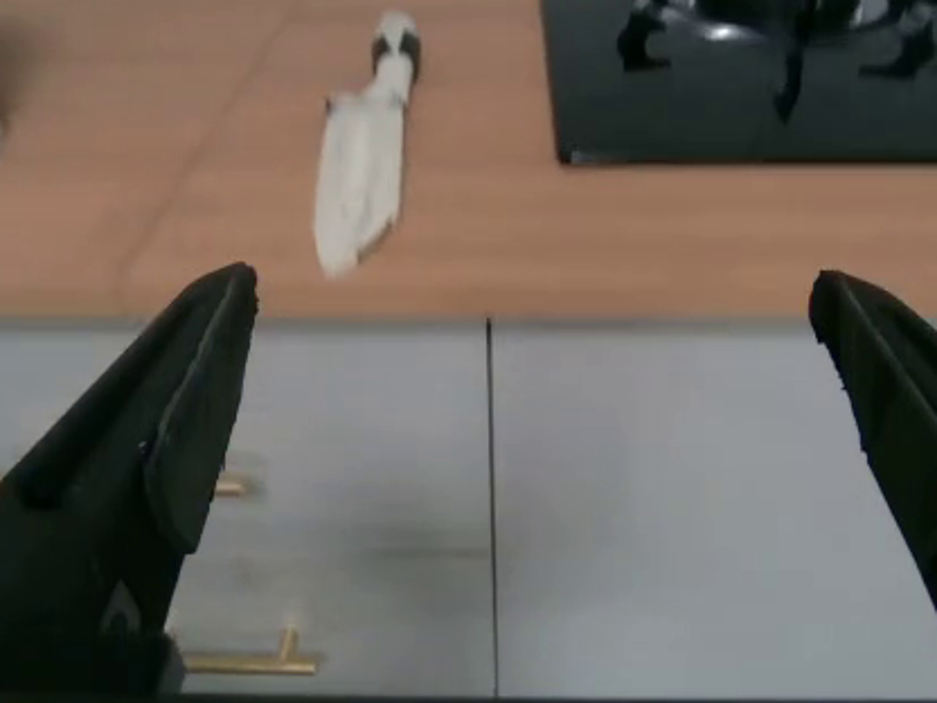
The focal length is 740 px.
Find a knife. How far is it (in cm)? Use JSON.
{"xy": [368, 158], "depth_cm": 35.4}
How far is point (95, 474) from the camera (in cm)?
8.1
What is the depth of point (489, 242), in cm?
33.4
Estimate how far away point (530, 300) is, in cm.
32.1
